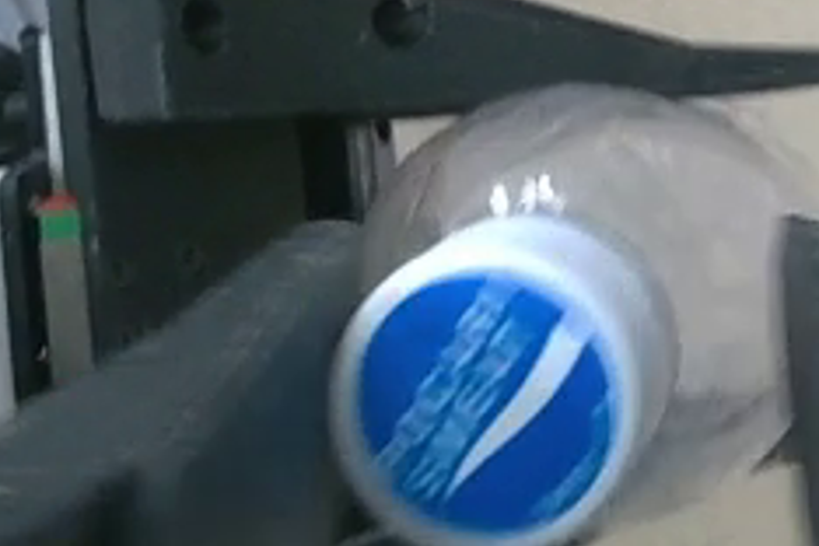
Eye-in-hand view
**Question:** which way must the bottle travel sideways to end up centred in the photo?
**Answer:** Left

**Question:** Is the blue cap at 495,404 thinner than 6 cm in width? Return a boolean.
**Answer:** True

